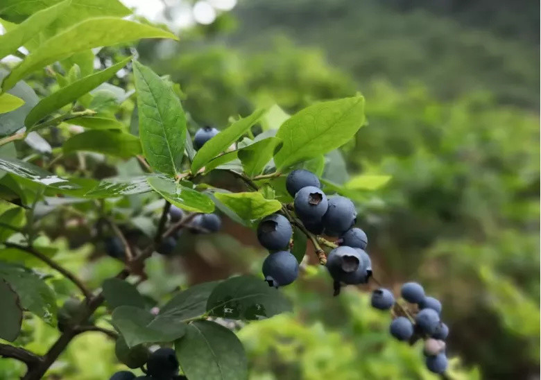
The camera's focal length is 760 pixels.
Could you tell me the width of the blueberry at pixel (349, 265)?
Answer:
14 mm
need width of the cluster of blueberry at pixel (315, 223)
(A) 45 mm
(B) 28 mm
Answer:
A
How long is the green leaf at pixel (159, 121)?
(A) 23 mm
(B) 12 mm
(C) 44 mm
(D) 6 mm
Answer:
C
